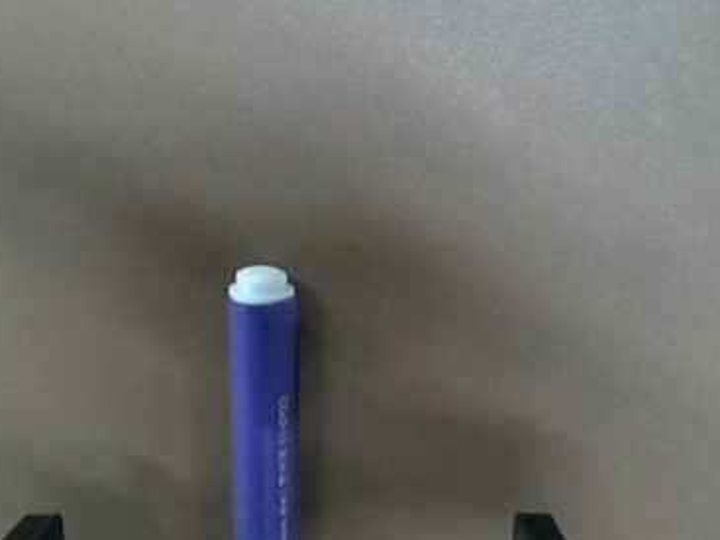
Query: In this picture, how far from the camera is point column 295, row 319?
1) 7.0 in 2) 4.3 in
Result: 1) 7.0 in
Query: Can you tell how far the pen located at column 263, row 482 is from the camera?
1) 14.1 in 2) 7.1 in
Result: 2) 7.1 in
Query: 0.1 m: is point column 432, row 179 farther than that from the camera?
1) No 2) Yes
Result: 2) Yes
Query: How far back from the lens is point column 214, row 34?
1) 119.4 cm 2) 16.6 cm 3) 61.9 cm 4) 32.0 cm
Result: 2) 16.6 cm
